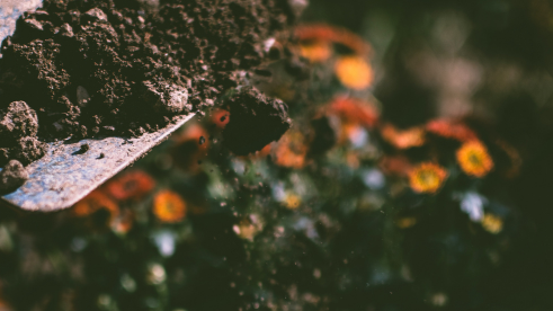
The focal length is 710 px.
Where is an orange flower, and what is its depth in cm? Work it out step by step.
Position in the image: (331, 37)
Edges: (295, 29), (369, 46)
Span in pixels = sqrt((369 - 295)^2 + (46 - 29)^2) = 76 px
Physical span: about 4.7 cm
Distance = focal length * physical span / span in pixels = 710 * 4.7 / 76 = 43.9 cm
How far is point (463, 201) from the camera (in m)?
0.357
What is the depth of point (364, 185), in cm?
37.5
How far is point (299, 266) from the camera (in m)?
0.349
